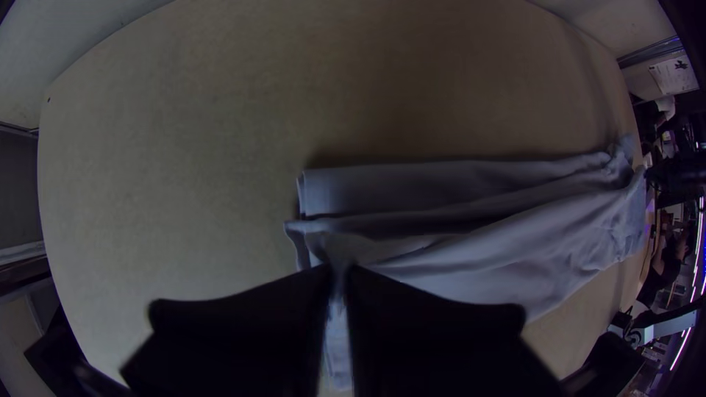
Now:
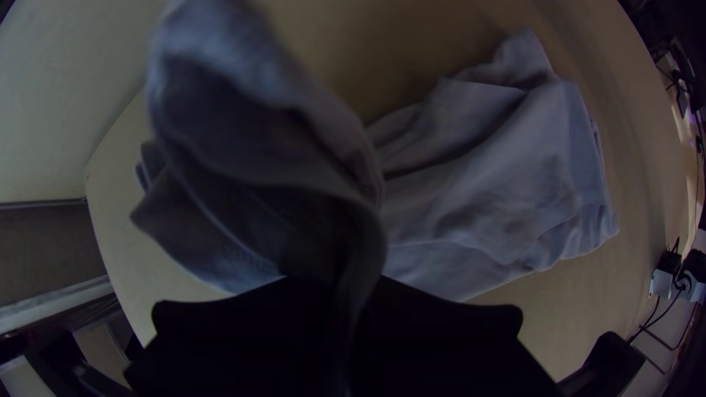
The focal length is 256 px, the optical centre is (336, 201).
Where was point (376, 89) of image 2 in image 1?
[509, 132]
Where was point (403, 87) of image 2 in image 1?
[524, 140]
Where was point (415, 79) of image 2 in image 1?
[531, 135]
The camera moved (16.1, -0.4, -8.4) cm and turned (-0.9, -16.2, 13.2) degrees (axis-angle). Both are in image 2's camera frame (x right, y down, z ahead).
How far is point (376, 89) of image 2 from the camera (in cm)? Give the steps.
Same point in image 1: (509, 132)
Lens distortion: too large to triangulate
Depth by eye ≈ 23.2 cm
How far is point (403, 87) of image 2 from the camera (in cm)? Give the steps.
Same point in image 1: (524, 140)
Lens distortion: too large to triangulate
Depth by eye ≈ 22.9 cm
